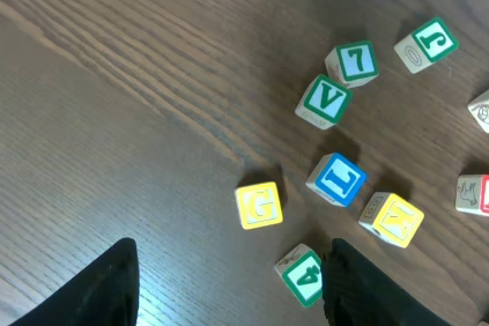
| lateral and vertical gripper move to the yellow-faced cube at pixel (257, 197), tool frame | right 21 mm; down 95 mm |
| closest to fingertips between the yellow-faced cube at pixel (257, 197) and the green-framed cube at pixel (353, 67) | the yellow-faced cube |
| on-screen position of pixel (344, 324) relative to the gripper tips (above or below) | below |
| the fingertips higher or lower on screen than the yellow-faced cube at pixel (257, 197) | lower |
